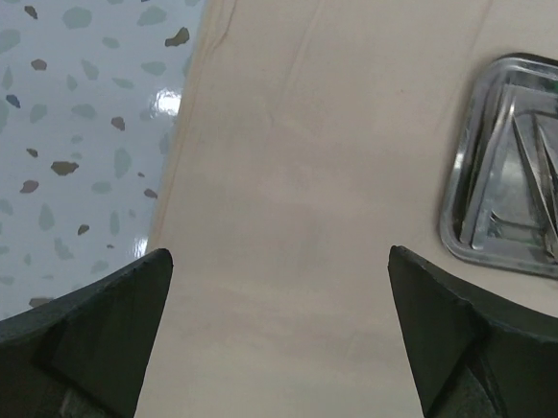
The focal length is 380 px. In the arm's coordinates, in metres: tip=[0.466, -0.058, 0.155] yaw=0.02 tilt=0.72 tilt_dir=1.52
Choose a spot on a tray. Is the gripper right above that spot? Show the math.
Tray: at (524, 178)
Spot straight below the gripper: (276, 201)
Offset right in the image ≈ 0.198 m
Offset up in the image ≈ 0.018 m
Image right, in the arm's axes = (cos(yaw), sin(yaw)) = (cos(0.02), sin(0.02)) = (1.000, 0.020)
Image up, in the arm's axes = (-sin(yaw), cos(yaw)) = (-0.020, 1.000)
Move = offset right · image right + offset up · image up = 0.198 · (1.000, 0.020) + 0.018 · (-0.020, 1.000) = (0.198, 0.022) m
Goal = tip + move = (0.466, -0.058) + (0.198, 0.022) = (0.664, -0.036) m
Length of the move = √(0.198² + 0.022²) = 0.199 m
Lined up (within 0.02 m)? 0.199 ≥ 0.02, so no
